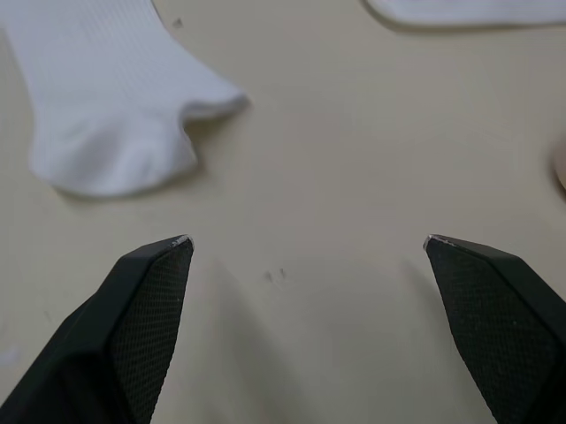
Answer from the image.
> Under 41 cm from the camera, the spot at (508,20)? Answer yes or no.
Yes
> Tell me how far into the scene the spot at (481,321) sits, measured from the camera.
Somewhere near 7.5 cm.
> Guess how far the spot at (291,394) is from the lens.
The depth is 11.2 cm.
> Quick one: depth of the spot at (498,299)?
Its depth is about 7.0 cm.
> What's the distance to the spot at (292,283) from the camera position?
Close to 13.3 cm.
